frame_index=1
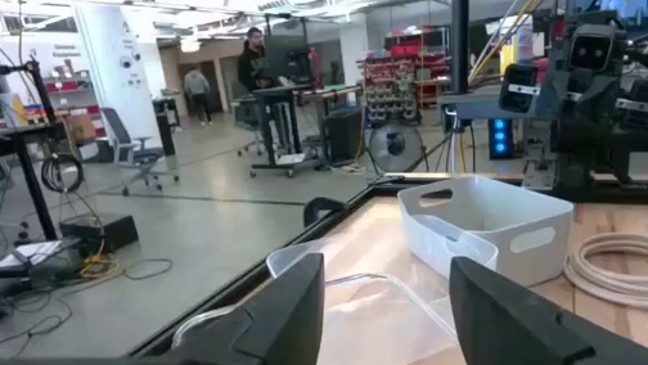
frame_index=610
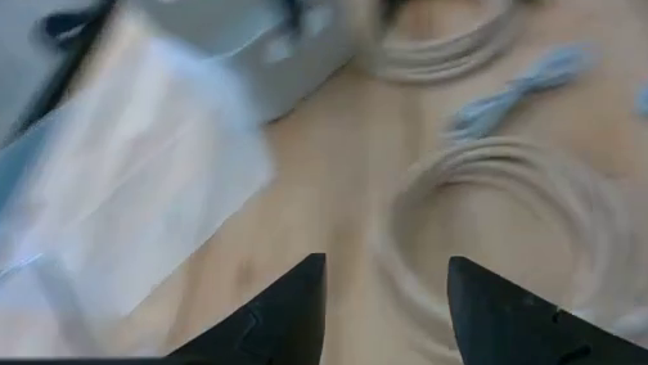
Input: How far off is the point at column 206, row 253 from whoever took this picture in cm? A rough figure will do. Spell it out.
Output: Thirty-one centimetres
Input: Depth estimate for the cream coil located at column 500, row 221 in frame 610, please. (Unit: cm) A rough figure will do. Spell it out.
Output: Twenty-six centimetres
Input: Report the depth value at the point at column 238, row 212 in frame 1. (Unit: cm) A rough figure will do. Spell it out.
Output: Three hundred forty-one centimetres
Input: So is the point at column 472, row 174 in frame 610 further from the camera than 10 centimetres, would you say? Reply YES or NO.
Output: YES
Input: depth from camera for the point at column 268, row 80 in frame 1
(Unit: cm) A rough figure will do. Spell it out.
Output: Four hundred forty-five centimetres
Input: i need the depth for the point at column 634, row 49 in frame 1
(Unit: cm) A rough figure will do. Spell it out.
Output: Forty-six centimetres
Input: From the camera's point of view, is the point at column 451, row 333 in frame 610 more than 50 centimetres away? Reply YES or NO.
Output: NO
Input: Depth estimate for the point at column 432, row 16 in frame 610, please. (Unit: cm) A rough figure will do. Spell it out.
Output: Thirty-nine centimetres
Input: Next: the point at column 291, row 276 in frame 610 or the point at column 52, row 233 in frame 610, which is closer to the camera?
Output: The point at column 291, row 276 in frame 610
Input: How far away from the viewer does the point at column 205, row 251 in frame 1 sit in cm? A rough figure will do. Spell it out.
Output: Two hundred seventy-five centimetres
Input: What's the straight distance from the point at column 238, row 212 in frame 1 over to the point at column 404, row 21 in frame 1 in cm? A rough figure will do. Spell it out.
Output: Two hundred eighty-six centimetres
